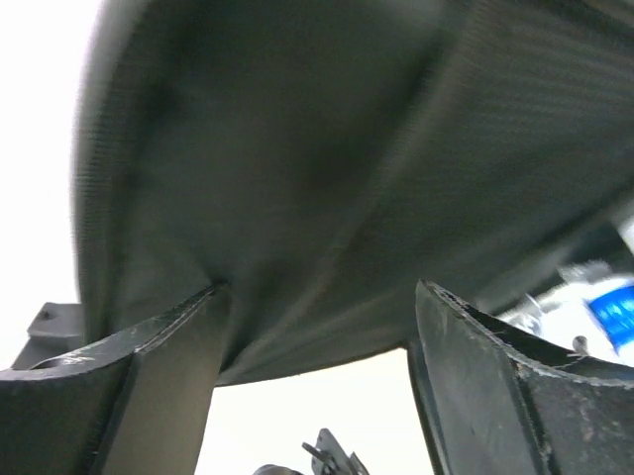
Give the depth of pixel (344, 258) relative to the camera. The camera is 14.8 cm from pixel (344, 258).
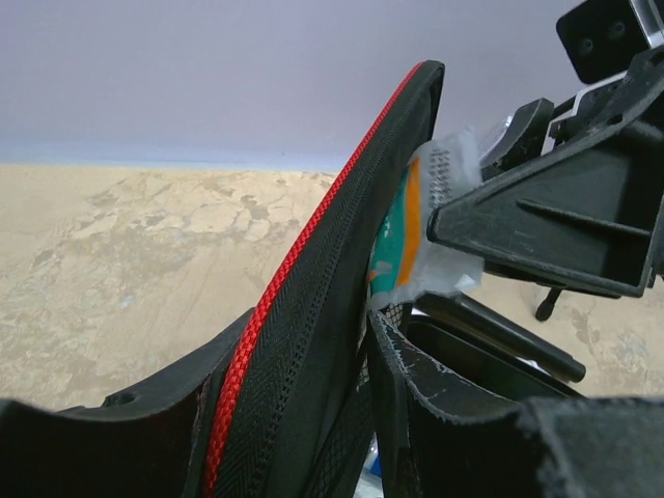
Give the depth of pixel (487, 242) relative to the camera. The camera is 14.8 cm from pixel (487, 242).
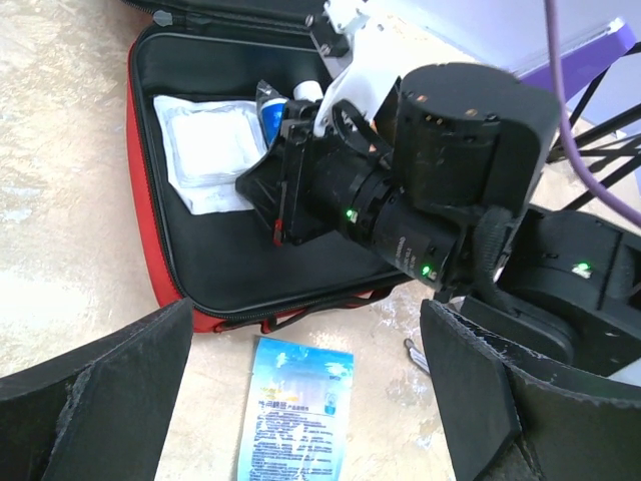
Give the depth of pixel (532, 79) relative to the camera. The camera is 45.6 cm from pixel (532, 79).
